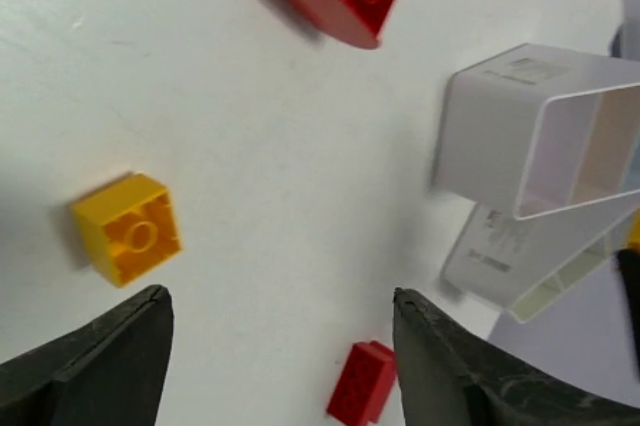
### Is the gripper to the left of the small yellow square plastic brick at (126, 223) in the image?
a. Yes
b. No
b

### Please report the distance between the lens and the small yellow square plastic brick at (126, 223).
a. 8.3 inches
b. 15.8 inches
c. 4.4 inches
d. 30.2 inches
a

